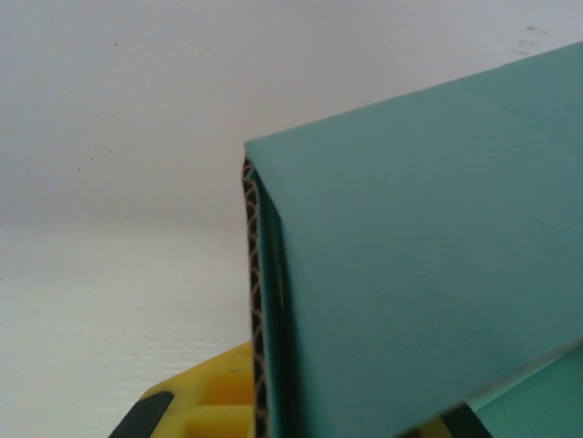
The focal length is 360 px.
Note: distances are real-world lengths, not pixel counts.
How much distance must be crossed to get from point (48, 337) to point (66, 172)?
0.086 meters

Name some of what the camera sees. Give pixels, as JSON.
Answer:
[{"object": "raised teal panel", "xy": [429, 273]}]

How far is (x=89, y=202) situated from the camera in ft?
0.631

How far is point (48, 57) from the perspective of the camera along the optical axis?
19.9 centimetres

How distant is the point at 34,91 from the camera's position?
0.637 ft

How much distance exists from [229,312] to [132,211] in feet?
0.255

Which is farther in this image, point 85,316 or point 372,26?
point 372,26

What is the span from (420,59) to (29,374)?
0.313 meters

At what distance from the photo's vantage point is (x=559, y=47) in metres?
0.308

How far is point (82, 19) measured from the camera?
8.16 inches

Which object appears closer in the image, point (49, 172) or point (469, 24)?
point (49, 172)

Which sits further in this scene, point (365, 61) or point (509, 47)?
point (509, 47)

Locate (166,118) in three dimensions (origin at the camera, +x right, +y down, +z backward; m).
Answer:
(-0.072, -0.060, -0.211)

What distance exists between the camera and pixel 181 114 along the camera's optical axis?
0.701 ft

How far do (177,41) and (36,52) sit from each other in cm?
7.7

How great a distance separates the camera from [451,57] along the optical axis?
0.276 m

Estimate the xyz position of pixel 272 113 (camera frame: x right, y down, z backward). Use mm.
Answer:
(-10, -67, -229)

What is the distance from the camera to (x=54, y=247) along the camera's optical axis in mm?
184
